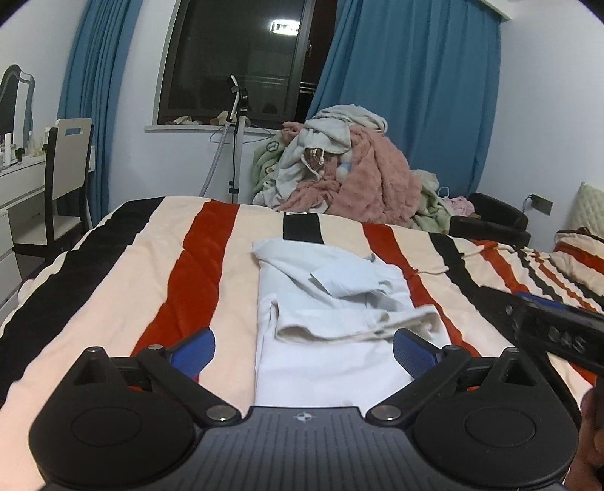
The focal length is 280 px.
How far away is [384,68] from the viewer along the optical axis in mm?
1442

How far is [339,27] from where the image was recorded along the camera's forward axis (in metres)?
1.260

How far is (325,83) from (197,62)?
86.5 centimetres

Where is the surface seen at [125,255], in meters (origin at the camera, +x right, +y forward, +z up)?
(-0.290, 0.386, 0.012)

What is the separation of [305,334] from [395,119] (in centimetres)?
176.6

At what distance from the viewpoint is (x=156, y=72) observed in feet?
4.229

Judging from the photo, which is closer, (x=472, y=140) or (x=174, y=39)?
(x=174, y=39)

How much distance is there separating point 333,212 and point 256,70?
1.168m

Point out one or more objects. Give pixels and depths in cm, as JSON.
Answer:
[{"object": "tripod stand", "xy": [238, 144], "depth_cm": 128.6}]

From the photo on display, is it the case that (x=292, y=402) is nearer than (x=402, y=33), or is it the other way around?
(x=292, y=402)

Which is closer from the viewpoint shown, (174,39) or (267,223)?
(267,223)

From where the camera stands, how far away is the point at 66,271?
301 mm

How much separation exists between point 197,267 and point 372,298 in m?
0.269

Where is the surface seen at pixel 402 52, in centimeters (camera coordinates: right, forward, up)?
(64.2, 138.9, 139.9)

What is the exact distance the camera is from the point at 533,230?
1.351 meters

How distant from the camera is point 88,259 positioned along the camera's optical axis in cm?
34.1

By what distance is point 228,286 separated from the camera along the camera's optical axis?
410 millimetres

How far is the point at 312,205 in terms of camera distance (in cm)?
126.1
